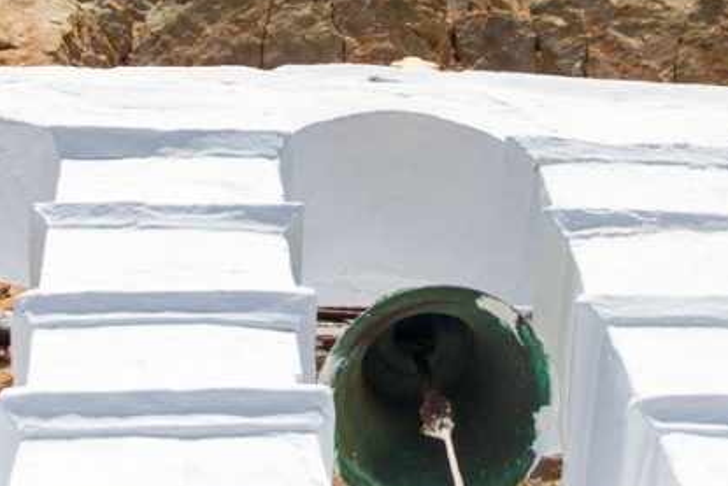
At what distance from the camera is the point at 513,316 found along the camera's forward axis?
6029mm

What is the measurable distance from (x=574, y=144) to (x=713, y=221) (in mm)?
811

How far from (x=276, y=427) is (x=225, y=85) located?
3.47 metres

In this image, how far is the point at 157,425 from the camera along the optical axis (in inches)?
195

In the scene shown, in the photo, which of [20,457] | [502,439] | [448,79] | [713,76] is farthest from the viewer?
[713,76]

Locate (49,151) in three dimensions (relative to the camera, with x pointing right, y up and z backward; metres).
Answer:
(-1.22, 0.36, -7.02)

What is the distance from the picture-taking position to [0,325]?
7.14 metres

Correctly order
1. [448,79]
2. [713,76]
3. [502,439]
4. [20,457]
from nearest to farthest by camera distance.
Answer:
1. [20,457]
2. [502,439]
3. [448,79]
4. [713,76]

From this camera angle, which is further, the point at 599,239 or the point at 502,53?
the point at 502,53

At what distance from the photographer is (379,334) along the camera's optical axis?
6212 millimetres

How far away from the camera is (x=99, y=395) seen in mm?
5001

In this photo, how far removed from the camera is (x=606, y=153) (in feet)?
22.9

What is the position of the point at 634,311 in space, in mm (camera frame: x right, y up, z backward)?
(859, -217, -5714)

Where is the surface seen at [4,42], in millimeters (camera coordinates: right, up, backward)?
(-3730, 2075, -18639)

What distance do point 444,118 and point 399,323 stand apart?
145 cm

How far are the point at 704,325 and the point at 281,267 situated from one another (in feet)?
4.54

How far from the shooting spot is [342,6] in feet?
54.4

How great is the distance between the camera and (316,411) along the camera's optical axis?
504 centimetres

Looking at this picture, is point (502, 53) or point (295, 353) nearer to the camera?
point (295, 353)

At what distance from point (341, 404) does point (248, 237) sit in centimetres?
65

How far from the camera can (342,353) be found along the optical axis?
5949 millimetres

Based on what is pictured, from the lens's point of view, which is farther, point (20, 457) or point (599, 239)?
point (599, 239)

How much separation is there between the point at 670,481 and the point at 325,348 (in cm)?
294
